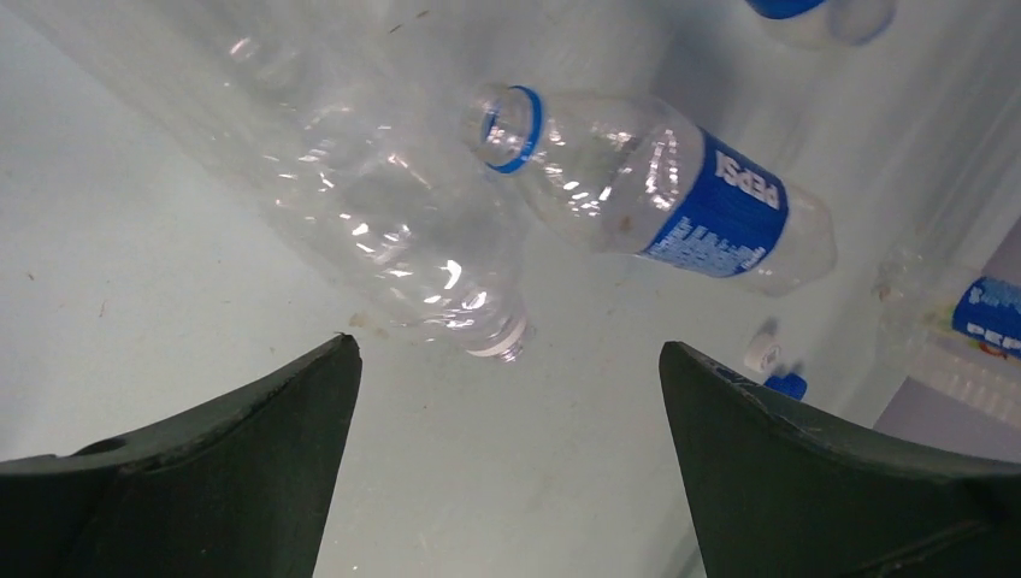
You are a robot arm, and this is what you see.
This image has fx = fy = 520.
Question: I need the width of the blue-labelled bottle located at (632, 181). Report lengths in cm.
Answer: About 6.1 cm

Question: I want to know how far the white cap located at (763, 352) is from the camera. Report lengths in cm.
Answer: About 39.7 cm

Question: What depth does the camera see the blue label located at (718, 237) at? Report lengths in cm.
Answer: About 23.7 cm

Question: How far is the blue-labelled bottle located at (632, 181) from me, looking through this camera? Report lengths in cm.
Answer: About 20.5 cm

